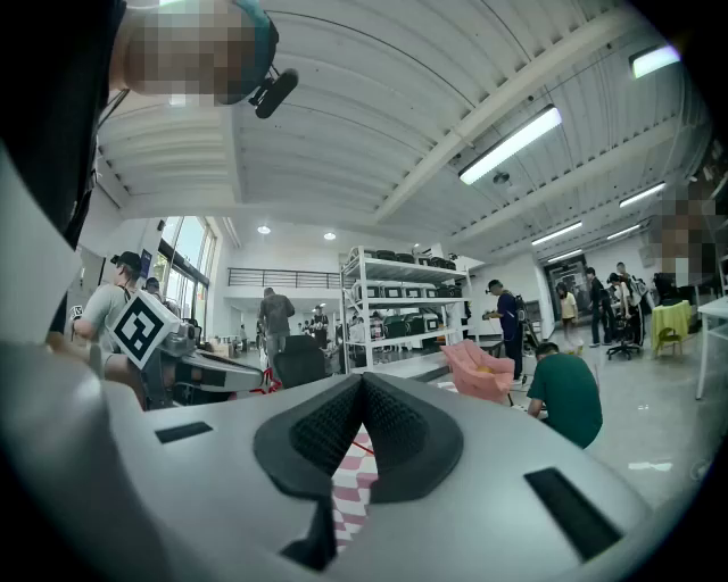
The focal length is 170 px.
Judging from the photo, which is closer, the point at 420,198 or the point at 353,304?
the point at 353,304

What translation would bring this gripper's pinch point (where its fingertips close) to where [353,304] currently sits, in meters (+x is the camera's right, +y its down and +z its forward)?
(-0.105, 0.104, 1.759)

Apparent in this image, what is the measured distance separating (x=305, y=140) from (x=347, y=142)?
417 millimetres

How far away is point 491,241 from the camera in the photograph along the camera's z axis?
3.56 metres

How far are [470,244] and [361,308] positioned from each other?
138.22 inches

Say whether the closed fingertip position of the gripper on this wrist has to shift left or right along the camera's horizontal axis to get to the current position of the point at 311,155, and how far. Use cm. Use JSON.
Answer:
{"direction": "left", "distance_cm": 54.7}

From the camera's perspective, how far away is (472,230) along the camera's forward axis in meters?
2.97

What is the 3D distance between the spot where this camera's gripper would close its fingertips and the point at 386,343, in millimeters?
1627

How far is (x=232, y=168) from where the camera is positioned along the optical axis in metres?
1.26

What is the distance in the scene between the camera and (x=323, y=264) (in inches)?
282.11

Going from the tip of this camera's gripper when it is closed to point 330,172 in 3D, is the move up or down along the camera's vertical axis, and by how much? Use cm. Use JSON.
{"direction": "up", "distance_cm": 144.0}

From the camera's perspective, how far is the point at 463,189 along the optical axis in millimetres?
2049

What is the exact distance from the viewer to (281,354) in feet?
4.43

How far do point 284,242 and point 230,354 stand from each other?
478.7 centimetres

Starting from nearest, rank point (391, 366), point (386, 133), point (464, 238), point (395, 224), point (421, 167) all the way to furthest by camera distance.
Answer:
1. point (386, 133)
2. point (421, 167)
3. point (391, 366)
4. point (395, 224)
5. point (464, 238)

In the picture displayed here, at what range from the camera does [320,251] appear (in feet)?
23.80

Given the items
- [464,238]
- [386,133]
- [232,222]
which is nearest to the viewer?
[386,133]

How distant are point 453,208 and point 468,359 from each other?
91.83 inches

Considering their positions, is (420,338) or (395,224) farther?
(395,224)

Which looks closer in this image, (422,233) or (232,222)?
(422,233)

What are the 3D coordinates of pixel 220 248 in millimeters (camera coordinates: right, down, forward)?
(-5539, -1605, 5422)

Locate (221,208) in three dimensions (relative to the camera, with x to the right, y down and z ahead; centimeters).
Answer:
(-176.8, -101.2, 165.8)

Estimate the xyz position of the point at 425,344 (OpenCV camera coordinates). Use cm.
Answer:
(186.6, 165.0, 482.7)

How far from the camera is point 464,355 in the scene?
192.4cm

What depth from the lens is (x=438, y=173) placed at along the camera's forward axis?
1.80 metres

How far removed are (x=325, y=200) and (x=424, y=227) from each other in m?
1.94

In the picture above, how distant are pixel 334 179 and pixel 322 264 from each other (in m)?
5.44
